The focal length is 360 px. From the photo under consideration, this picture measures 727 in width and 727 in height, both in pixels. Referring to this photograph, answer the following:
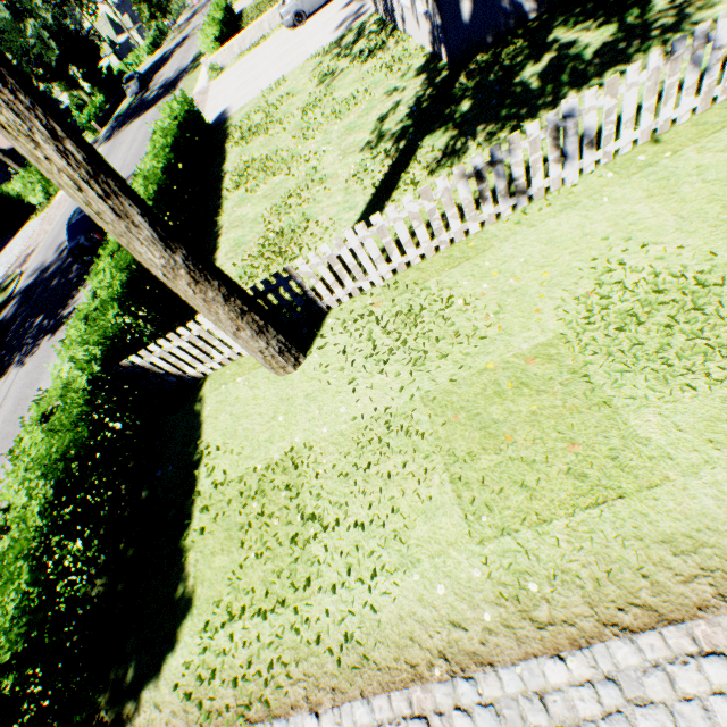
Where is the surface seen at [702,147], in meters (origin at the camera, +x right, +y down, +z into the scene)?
(4.82, -3.07, 5.16)

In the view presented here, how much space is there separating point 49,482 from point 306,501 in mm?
3797

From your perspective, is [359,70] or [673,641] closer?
[673,641]

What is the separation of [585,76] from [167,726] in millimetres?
12367

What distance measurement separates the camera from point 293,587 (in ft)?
14.8

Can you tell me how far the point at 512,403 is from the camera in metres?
4.51

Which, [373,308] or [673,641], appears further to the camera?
[373,308]

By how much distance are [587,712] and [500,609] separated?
2.90 feet

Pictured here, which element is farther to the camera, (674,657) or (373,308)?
(373,308)

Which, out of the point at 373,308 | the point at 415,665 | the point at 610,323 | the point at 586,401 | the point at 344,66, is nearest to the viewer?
the point at 415,665

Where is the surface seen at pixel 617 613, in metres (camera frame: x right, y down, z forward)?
(2.21, 2.18, 3.17)

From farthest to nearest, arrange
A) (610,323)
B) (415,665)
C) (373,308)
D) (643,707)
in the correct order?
(373,308) → (610,323) → (415,665) → (643,707)

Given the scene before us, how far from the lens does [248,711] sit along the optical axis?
13.4ft

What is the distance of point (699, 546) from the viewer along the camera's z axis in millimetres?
3156

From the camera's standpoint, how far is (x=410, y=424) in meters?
4.98

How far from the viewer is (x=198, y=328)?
660 cm

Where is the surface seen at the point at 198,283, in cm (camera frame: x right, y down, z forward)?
(-223, -108, 490)

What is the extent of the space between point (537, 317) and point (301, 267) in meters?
3.71

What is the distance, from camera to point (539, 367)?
15.1ft

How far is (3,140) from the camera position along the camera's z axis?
37.9 meters

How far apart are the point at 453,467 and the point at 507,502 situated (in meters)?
0.70

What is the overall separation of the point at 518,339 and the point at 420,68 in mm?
10252

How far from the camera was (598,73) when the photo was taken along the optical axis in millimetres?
7023
